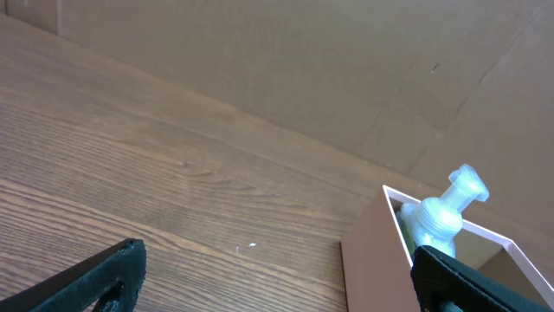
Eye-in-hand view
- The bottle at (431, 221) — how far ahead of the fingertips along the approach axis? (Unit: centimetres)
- Approximately 14.8 centimetres.
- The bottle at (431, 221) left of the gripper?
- No
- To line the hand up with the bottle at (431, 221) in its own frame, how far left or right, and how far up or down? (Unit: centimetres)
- 15.1 centimetres to the right; 10.5 centimetres down.
